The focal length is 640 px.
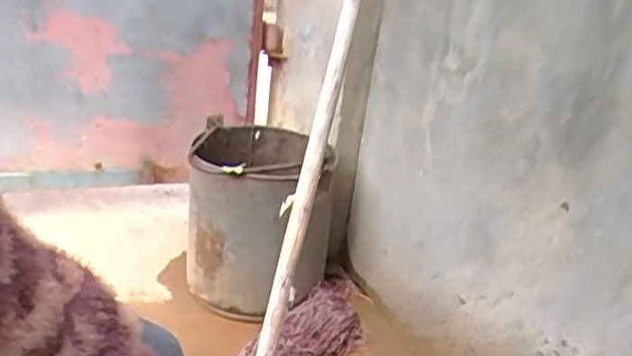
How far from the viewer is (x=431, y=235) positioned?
104.2 cm

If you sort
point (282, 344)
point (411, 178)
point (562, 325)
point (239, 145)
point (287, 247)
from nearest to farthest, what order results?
point (562, 325) < point (287, 247) < point (282, 344) < point (411, 178) < point (239, 145)

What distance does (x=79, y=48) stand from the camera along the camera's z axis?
1201mm

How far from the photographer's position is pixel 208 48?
1303 mm

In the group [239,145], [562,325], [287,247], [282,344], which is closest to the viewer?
[562,325]

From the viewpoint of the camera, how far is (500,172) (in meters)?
0.881

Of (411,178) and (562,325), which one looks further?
(411,178)

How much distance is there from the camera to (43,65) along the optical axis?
118.3 centimetres

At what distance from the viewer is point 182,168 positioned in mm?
1365

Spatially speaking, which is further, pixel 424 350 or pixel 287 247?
pixel 424 350

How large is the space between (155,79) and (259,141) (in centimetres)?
27.0

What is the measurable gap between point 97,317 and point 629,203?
59.8 cm

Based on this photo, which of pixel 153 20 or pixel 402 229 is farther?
pixel 153 20

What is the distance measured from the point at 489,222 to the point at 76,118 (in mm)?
785

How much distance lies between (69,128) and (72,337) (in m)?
1.014

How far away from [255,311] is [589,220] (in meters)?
0.561

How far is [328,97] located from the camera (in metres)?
0.911

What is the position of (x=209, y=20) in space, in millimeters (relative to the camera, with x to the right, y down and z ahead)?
(-213, -314, 1281)

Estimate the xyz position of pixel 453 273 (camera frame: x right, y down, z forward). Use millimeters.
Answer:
(208, 144, 971)

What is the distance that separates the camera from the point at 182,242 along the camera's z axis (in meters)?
1.315

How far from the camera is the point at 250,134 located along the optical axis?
1.202m

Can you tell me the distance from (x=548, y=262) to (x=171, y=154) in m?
0.812

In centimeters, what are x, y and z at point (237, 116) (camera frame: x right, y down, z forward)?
(-16.7, -13.2, 137.4)
